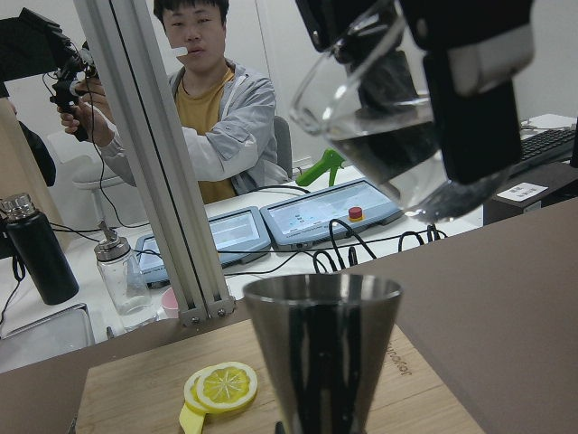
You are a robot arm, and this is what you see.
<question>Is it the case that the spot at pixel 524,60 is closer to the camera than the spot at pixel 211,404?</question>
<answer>Yes.</answer>
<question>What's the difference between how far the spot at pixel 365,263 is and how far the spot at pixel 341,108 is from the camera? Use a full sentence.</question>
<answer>The difference in camera distance, the spot at pixel 365,263 minus the spot at pixel 341,108, is 0.458 m.</answer>
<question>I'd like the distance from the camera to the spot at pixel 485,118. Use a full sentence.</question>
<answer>The picture puts the spot at pixel 485,118 at a depth of 0.110 m.</answer>
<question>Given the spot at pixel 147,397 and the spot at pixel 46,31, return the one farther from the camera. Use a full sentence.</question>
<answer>For the spot at pixel 147,397 versus the spot at pixel 46,31, the deeper object is the spot at pixel 46,31.</answer>
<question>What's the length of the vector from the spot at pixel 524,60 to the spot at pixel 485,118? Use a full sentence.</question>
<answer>The Euclidean distance from the spot at pixel 524,60 to the spot at pixel 485,118 measures 0.016 m.</answer>
